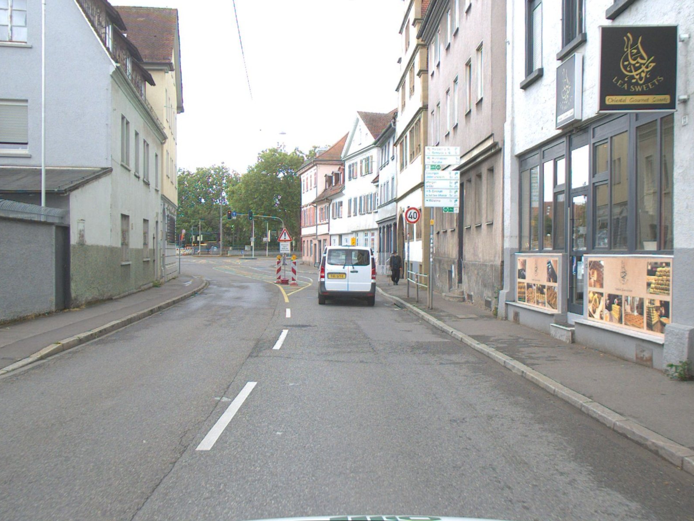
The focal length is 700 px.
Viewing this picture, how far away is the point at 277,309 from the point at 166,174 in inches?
776

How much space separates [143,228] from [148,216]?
152cm

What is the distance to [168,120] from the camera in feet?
127

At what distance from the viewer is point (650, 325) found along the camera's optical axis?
32.1 feet

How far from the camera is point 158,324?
16.8 m

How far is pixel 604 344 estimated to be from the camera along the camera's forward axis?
11.0 m

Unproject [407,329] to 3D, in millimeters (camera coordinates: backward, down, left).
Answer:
(-15996, 1494, -1388)

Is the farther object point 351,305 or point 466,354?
point 351,305

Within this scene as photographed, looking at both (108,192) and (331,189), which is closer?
(108,192)

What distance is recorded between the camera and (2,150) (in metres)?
25.3

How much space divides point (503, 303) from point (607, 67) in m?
8.85

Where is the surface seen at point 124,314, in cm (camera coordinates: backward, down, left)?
(-1798, 133, 570)

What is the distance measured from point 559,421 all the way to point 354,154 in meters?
57.0

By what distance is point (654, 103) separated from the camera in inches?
313

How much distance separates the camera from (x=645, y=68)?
850 cm

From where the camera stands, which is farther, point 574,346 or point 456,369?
point 574,346

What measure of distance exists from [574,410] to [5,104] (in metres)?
20.1

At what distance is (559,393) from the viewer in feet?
27.1

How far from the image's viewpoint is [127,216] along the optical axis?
989 inches

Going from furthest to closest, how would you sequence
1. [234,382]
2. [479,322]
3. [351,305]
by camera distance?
[351,305], [479,322], [234,382]

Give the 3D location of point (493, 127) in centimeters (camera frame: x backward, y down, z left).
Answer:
(-1759, -318, -368)

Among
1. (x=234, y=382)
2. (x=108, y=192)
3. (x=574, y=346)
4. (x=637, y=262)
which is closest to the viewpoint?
(x=234, y=382)

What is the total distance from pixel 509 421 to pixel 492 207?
13.0 metres
